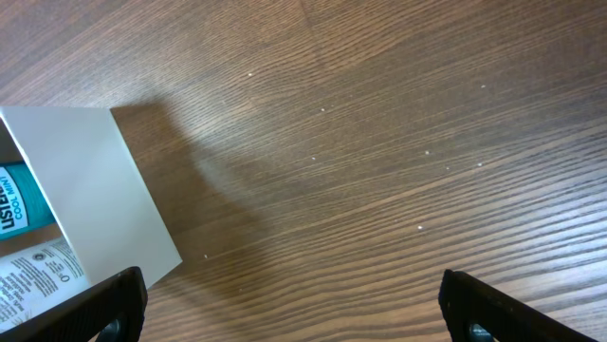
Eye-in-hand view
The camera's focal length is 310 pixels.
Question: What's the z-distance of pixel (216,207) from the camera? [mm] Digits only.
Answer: 320

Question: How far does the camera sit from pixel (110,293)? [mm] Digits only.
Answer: 76

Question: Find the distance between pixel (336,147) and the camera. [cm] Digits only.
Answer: 28.2

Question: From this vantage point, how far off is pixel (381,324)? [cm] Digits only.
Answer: 30.2

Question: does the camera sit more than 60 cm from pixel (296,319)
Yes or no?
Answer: no

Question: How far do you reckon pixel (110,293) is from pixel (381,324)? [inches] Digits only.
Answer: 11.3

